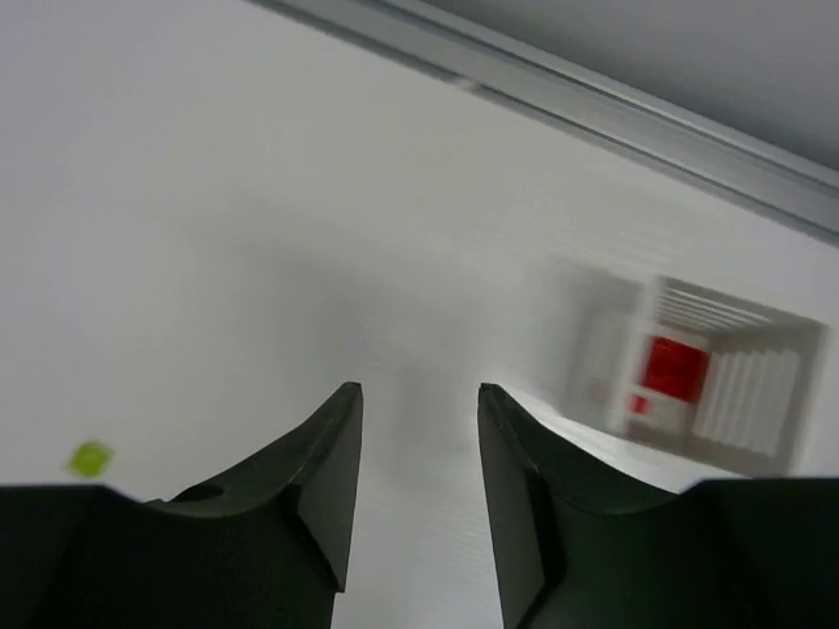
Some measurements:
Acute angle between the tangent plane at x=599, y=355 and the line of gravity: 34°
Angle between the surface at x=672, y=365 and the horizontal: 3°
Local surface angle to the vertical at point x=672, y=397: 85°
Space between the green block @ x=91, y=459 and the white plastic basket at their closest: 28.4 cm
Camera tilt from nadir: 6°
